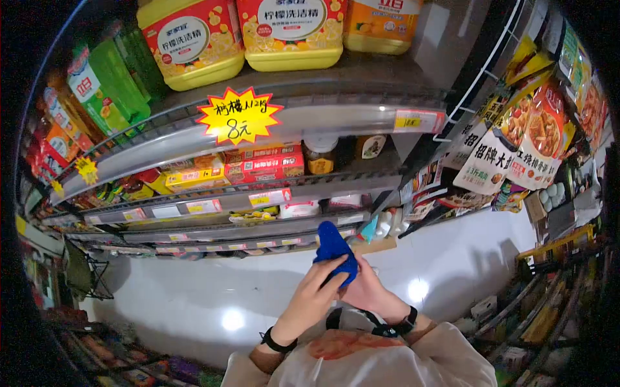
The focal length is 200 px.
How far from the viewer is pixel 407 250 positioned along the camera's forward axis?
147.5 centimetres

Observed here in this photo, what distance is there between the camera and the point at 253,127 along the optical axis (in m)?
0.23

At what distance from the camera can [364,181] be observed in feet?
1.61

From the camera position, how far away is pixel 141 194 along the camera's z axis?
14.17 inches

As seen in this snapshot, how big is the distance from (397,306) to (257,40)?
49.6 centimetres

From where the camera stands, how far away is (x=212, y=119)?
21.3cm

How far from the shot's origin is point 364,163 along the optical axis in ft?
1.53

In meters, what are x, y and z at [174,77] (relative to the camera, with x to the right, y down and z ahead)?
(-0.220, -0.178, 0.210)

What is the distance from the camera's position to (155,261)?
161.0cm

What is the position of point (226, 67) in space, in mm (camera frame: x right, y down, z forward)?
(-134, -186, 230)

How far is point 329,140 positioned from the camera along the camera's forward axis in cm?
35.4

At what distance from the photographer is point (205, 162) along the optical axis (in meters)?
0.34

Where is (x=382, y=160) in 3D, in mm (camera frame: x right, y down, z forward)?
(159, -77, 459)
